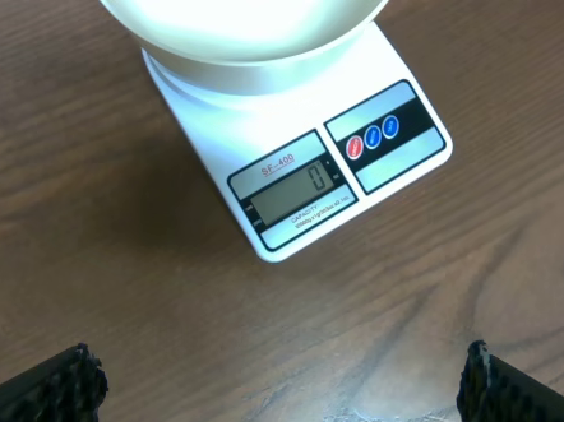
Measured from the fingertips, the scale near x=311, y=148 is 19 centimetres away.
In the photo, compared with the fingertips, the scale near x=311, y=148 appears higher.
